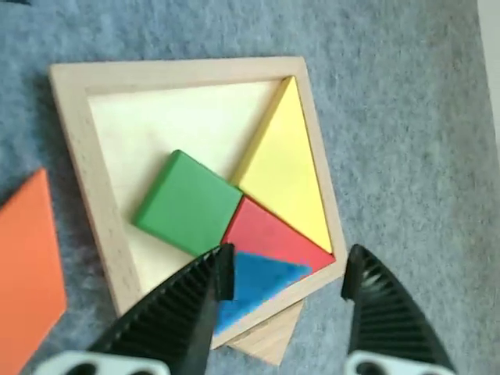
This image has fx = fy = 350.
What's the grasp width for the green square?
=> 0.036 metres
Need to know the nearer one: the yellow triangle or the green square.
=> the green square
